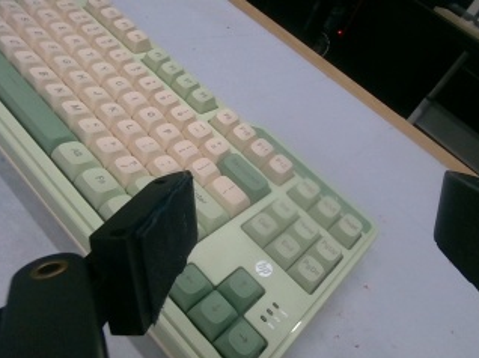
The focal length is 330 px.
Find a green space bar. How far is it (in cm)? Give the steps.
Pixel: (8, 84)
Edges: (3, 102), (26, 83)
Size in the image = √((26 - 3)² + (102 - 83)²) = 30 px
Physical size ≈ 1.8 cm
Distance from the camera = focal length × physical size / size in the image = 330 × 1.8 / 30 = 19.8 cm
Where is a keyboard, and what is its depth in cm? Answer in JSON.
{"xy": [98, 115], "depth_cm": 21.4}
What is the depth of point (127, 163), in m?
0.192
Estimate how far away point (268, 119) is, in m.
0.339
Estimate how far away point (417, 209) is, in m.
0.338
